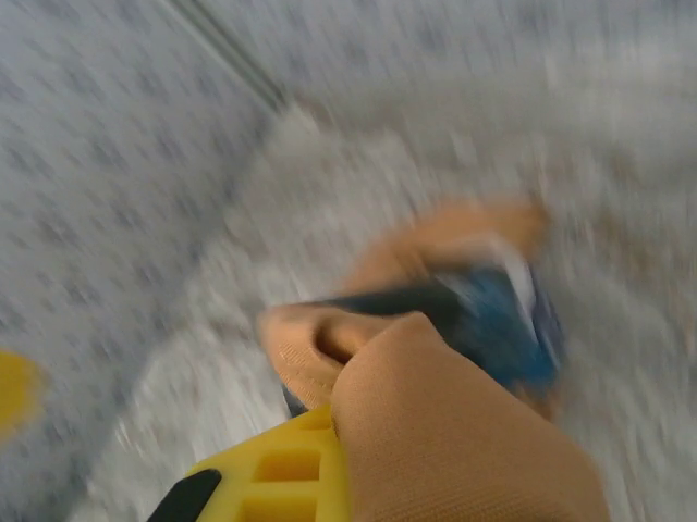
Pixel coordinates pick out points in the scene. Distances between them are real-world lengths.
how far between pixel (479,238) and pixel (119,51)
Roughly 50.8 centimeters.
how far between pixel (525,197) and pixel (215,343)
Roughly 37.9 centimeters.
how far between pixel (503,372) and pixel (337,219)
Roughly 28.3 centimeters.
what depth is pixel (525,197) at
Roughly 37.5 centimeters.
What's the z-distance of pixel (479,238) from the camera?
Roughly 36.2 centimeters.
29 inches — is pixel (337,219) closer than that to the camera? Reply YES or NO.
YES.
